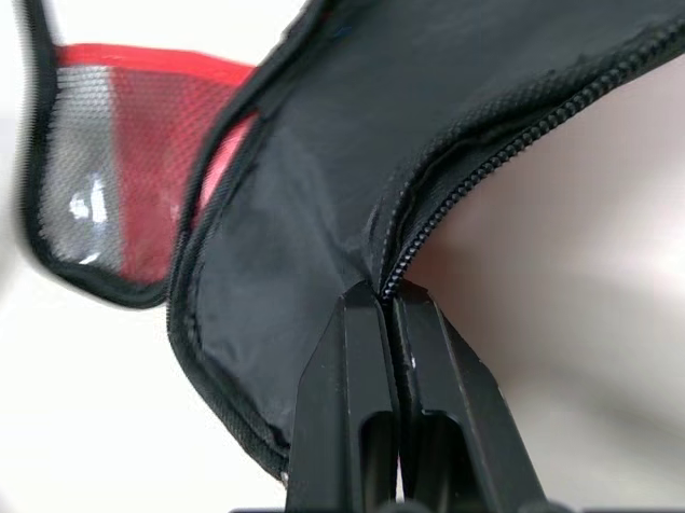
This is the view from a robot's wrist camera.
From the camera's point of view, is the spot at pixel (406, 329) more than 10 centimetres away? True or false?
false

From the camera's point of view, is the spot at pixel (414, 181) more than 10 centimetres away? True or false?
false

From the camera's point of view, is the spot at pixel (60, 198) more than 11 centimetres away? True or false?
true

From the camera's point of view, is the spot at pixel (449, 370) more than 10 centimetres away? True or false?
false

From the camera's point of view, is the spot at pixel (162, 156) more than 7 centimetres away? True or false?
true

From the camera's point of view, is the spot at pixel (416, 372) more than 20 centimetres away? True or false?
false

